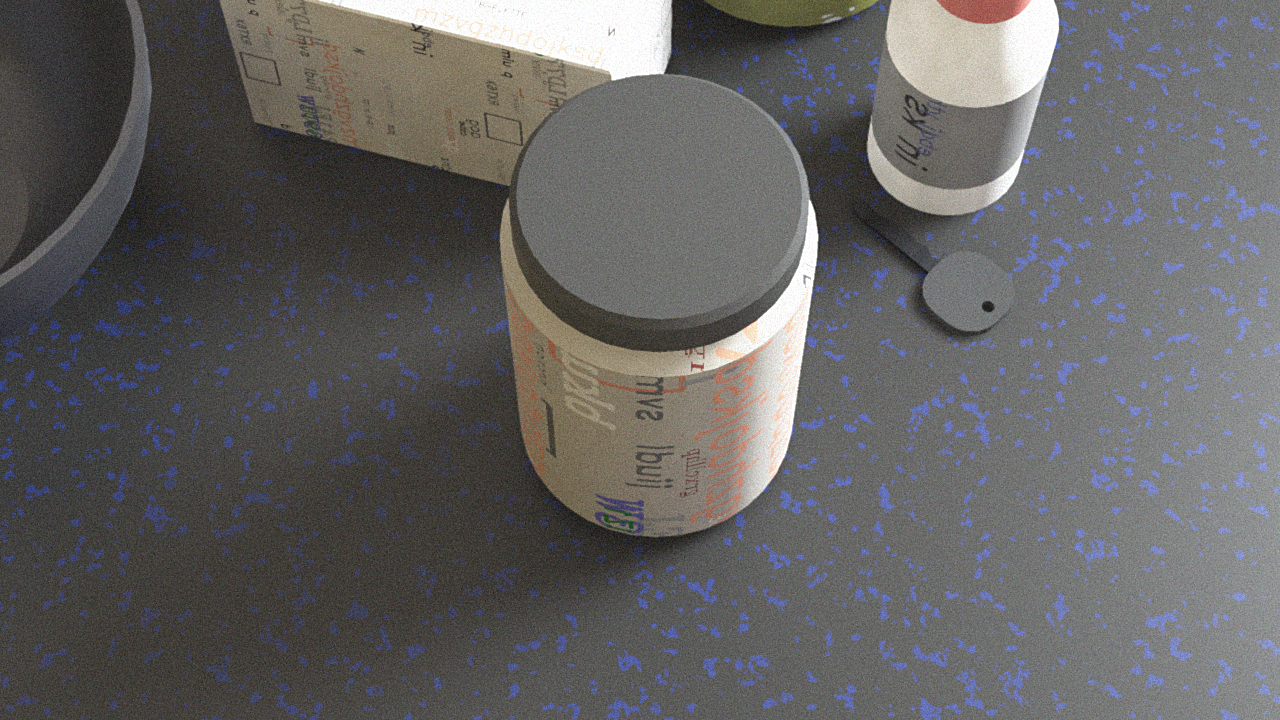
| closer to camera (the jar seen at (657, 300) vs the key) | the jar |
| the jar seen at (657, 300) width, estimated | 8cm |
